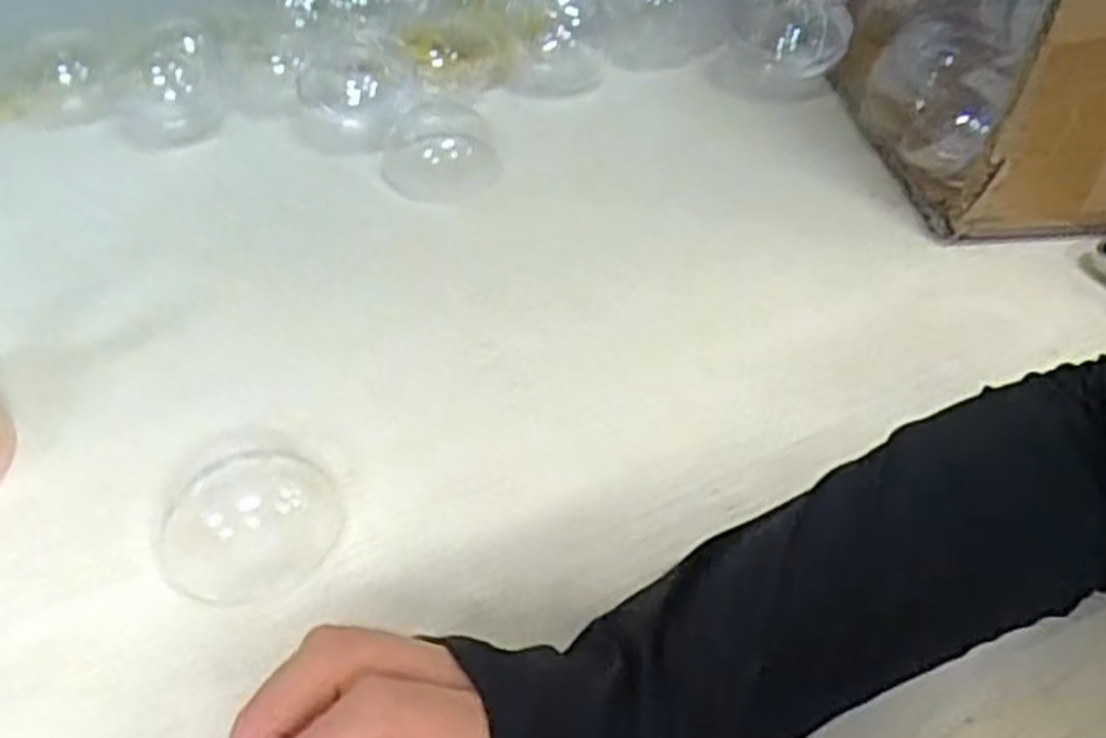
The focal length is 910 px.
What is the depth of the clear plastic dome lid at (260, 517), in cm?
38.5
